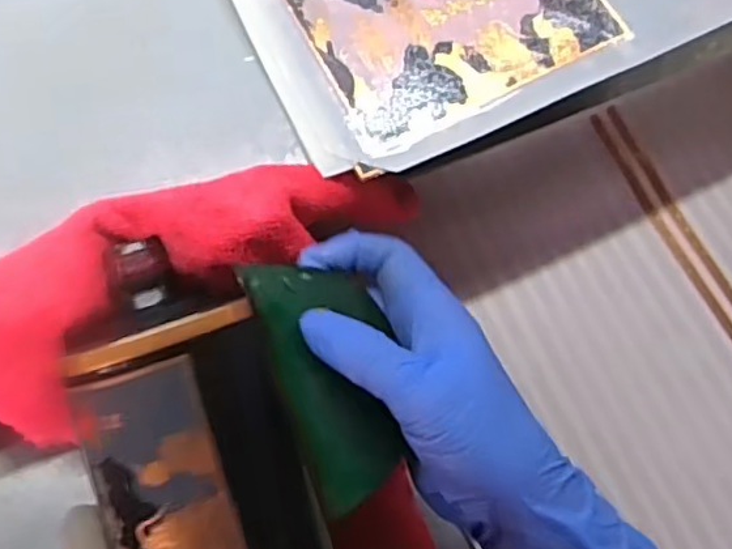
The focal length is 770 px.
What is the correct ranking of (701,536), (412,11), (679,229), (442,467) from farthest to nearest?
(679,229), (701,536), (412,11), (442,467)

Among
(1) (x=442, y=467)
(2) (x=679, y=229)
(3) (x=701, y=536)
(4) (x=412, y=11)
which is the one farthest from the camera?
(2) (x=679, y=229)

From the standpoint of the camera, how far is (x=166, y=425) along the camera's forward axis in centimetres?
26.0

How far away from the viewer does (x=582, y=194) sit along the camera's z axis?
1.556 feet

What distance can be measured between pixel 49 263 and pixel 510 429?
180mm

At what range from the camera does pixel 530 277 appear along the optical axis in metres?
0.458

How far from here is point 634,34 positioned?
36.1 cm

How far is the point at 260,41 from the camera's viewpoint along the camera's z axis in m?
0.338

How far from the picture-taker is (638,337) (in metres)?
0.455

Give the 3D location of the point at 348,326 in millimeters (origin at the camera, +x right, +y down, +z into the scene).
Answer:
(-8, 19, 296)

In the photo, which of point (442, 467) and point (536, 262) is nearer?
point (442, 467)

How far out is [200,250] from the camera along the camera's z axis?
291mm

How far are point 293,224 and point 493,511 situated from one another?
0.128 metres

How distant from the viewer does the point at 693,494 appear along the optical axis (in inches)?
16.99

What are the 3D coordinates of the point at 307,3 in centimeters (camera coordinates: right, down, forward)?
(-2.7, -12.6, 34.7)

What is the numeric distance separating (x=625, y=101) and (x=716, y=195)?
77mm

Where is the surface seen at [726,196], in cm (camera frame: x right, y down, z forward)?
(21.3, -4.8, 48.9)

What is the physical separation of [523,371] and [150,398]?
9.44 inches

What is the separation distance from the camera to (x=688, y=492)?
1.417ft

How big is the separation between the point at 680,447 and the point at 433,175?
0.643 ft

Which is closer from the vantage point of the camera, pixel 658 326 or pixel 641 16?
pixel 641 16

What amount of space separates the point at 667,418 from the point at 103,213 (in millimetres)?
318

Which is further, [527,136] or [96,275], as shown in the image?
[527,136]
